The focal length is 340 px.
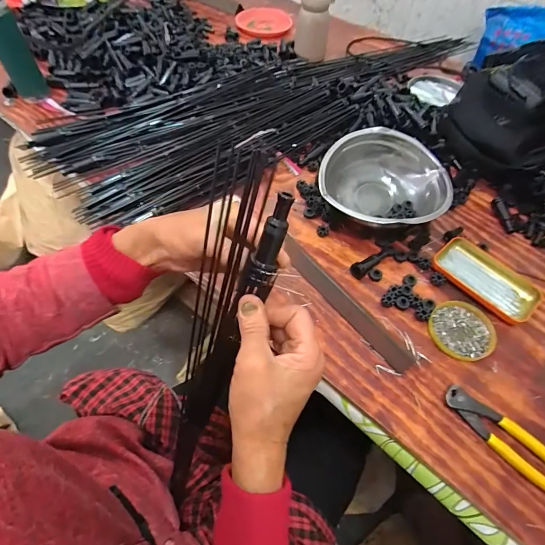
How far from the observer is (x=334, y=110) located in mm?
702

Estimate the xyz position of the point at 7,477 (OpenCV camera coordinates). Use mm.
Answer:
(-157, 122, 203)

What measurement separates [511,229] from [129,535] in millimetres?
676

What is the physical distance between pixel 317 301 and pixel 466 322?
21.1 centimetres

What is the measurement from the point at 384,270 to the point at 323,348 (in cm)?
16.5

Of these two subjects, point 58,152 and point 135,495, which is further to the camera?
point 58,152

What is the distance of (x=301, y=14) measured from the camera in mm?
854

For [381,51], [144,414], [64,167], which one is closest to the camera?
[144,414]

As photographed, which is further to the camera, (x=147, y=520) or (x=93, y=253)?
(x=147, y=520)

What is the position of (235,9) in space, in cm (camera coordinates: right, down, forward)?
(-11.9, -83.5, 108.9)

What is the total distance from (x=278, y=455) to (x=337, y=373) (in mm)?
204

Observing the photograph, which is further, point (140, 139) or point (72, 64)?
point (72, 64)

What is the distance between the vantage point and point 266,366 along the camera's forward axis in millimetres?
254

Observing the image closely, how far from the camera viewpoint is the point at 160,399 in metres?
0.531

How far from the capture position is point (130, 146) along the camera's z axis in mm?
651

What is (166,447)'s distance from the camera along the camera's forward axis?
0.493 metres

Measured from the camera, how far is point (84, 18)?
908 millimetres

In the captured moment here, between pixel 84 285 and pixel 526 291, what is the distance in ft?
1.933

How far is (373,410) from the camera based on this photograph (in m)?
0.413

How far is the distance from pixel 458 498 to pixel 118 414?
45.4 centimetres

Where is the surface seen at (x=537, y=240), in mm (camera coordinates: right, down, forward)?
(445, -54, 577)

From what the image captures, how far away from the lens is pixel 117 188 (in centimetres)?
57.1

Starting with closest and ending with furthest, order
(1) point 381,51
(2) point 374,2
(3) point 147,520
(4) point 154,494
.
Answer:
(3) point 147,520 < (4) point 154,494 < (1) point 381,51 < (2) point 374,2
